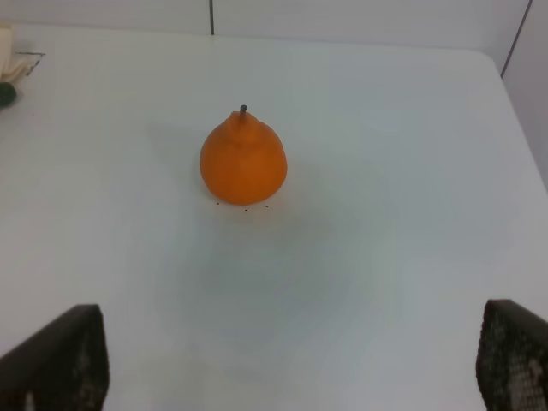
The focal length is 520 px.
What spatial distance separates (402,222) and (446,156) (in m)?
0.112

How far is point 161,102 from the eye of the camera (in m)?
0.601

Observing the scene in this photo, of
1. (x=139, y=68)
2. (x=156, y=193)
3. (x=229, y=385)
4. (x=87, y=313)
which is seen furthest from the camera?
(x=139, y=68)

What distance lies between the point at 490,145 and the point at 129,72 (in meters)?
0.426

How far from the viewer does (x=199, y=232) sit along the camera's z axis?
0.474 m

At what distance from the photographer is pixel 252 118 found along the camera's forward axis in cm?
47.0

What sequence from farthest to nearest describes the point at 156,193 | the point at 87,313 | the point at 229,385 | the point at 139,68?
the point at 139,68, the point at 156,193, the point at 229,385, the point at 87,313

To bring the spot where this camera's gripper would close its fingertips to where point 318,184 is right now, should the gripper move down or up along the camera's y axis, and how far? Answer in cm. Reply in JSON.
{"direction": "up", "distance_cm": 5.2}

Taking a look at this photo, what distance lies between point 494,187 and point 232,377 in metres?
0.320

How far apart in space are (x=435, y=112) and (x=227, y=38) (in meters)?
0.290

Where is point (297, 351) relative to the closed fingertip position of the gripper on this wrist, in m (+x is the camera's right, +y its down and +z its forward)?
(0.014, 0.081, 0.278)

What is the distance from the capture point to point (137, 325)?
40.8 cm

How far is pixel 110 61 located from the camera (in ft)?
2.138

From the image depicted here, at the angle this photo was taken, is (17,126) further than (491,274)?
Yes

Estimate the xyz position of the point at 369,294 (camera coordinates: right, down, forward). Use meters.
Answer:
(0.078, 0.073, 0.435)

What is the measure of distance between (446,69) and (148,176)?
398mm

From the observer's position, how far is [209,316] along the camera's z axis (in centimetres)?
41.6

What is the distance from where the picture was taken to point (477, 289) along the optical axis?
442 mm

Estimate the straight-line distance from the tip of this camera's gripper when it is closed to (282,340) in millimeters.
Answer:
293

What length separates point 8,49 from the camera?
1.947 feet

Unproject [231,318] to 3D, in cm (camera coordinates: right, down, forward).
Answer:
(-3.5, 9.0, 41.5)

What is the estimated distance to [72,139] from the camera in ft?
1.811

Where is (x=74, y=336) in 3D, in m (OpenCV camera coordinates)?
(-0.038, 0.025, 0.100)

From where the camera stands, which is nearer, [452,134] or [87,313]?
[87,313]

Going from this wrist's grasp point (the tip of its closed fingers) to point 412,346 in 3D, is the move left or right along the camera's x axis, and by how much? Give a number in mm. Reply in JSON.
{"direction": "right", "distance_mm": 103}

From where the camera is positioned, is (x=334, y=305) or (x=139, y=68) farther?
(x=139, y=68)

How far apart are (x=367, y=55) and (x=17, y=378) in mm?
658
